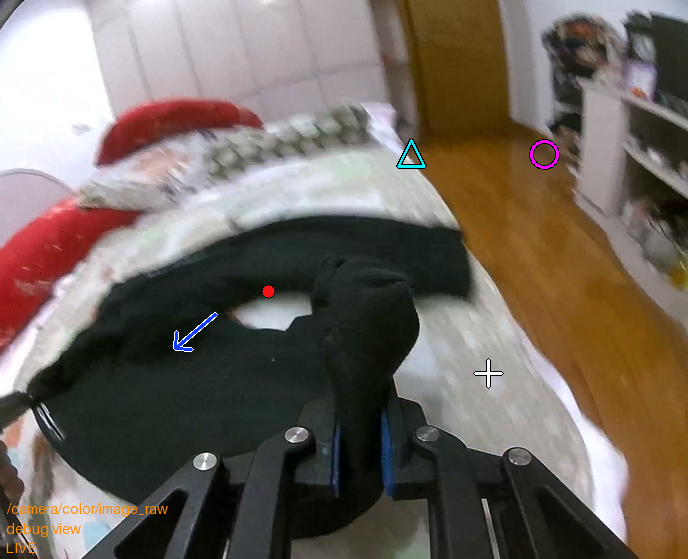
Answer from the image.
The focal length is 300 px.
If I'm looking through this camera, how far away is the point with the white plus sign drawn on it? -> roughly 19.2 cm
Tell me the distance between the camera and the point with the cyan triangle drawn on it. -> roughly 215.1 cm
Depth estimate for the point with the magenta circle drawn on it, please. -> roughly 183.8 cm
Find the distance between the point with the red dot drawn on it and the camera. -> roughly 29.5 cm
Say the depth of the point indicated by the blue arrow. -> roughly 26.0 cm
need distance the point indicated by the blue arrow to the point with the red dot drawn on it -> roughly 11.4 cm
